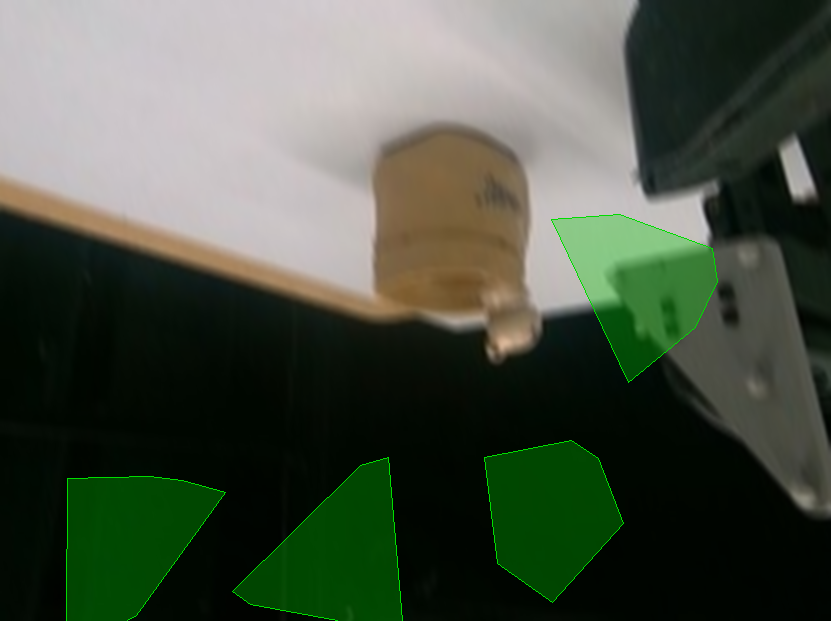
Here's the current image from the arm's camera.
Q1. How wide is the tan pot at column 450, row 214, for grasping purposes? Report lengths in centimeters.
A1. 7.6 cm

